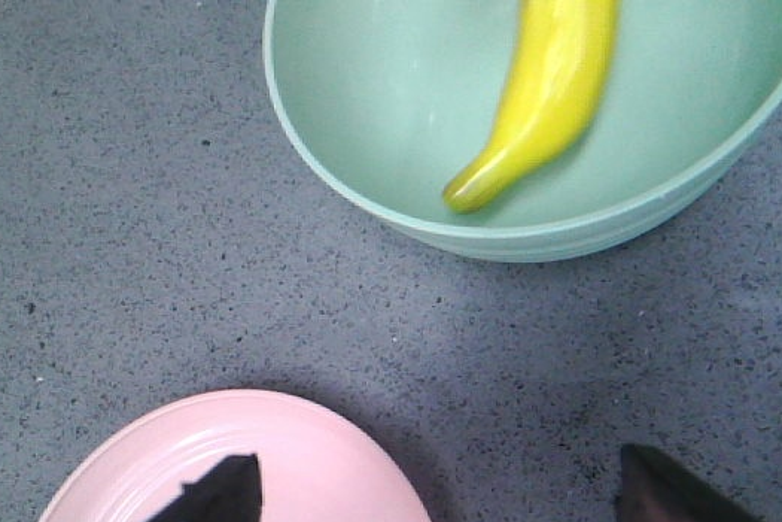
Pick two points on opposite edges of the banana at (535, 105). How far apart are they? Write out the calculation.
Actual size ≈ 3.6 cm
Opposite edges: (502, 92), (587, 126)
Size in pixels = √((587 - 502)² + (126 - 92)²) = 92 px
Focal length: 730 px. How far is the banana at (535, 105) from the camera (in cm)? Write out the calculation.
Distance = focal length × actual size / size in pixels = 730 × 3.6 / 92 = 28.6 cm
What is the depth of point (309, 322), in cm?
33.8
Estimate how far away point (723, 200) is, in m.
0.30
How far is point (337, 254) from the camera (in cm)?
34.5
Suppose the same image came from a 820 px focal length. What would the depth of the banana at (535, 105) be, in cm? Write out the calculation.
Distance = focal length × actual size / size in pixels = 820 × 3.6 / 92 = 32.1 cm
